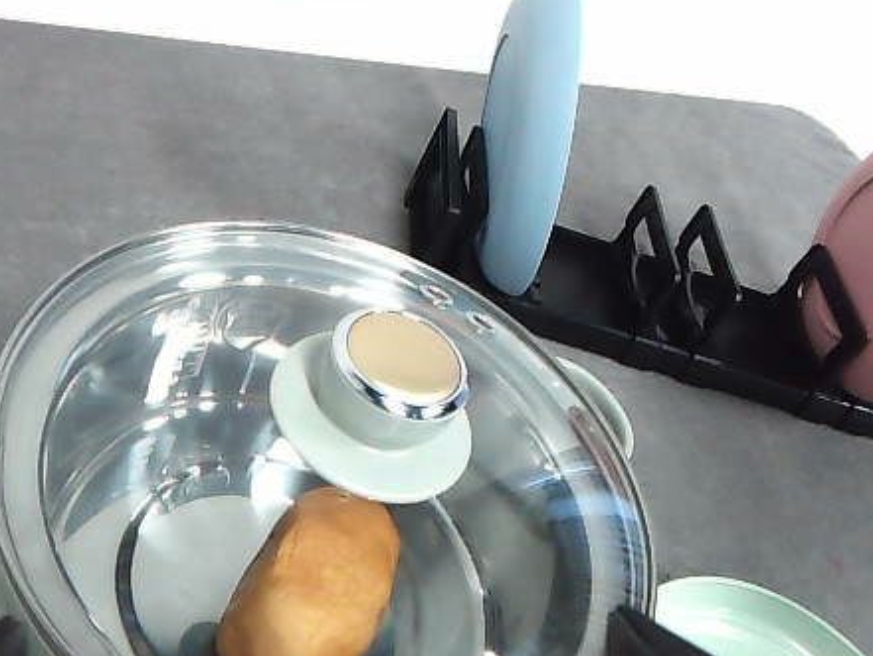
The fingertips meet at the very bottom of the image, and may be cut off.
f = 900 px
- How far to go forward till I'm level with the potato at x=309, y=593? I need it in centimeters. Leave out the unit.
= 17.8
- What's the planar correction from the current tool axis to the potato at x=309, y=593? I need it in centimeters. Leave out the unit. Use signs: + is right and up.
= (-0.5, -10.2)
